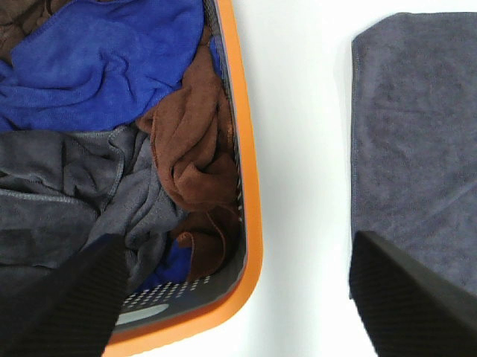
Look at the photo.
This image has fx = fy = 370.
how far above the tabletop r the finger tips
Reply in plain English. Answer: I'd estimate 11.6 inches.
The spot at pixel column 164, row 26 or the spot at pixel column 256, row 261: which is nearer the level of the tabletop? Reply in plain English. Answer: It's the spot at pixel column 164, row 26.
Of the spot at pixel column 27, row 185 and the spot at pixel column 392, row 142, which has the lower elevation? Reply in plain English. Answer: The spot at pixel column 392, row 142 is lower.
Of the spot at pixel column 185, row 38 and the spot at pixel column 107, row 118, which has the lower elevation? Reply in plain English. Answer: The spot at pixel column 107, row 118 is lower.
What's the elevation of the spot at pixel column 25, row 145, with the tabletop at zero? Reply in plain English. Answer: Its height is 3.2 inches.
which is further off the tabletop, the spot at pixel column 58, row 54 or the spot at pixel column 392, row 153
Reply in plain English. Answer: It's the spot at pixel column 58, row 54.
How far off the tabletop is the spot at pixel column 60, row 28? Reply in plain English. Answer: Its height is 2.8 inches.
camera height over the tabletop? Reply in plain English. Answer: The camera is at 16.5 inches.
